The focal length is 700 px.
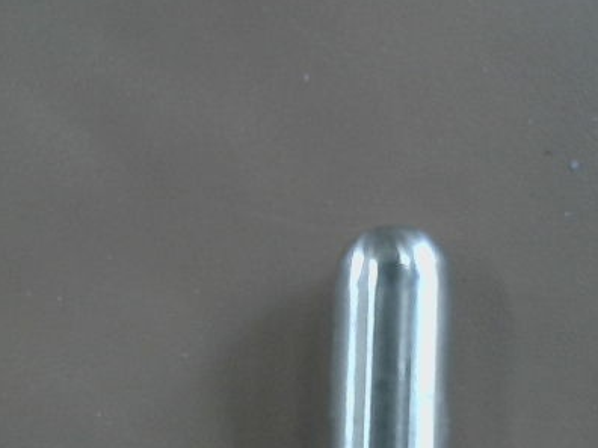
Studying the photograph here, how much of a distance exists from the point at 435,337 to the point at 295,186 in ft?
0.150

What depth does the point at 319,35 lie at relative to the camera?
0.161 meters

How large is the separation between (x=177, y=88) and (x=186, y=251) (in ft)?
0.121

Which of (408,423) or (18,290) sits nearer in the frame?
(408,423)

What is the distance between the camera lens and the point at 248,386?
15.6 centimetres

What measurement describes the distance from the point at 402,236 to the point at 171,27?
0.233 feet

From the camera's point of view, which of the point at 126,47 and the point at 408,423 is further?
the point at 126,47

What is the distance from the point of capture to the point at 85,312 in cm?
16.0

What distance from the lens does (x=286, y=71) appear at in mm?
161

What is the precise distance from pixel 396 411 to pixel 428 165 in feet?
0.179

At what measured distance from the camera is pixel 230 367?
0.157 meters

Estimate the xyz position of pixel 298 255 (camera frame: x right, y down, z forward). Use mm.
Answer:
(0, 7, 157)

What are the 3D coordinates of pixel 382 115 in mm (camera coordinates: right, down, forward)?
(19, -24, 158)

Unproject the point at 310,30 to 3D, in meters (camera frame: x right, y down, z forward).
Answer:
(0.003, -0.043, 0.161)

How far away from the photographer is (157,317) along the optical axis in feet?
0.521

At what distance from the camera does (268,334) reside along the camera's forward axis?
157mm

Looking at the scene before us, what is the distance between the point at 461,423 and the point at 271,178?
0.069 metres

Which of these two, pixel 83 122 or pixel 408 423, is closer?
pixel 408 423

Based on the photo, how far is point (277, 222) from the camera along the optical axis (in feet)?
0.519

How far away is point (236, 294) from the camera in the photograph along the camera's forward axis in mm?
158

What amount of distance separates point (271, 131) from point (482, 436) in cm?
8.3
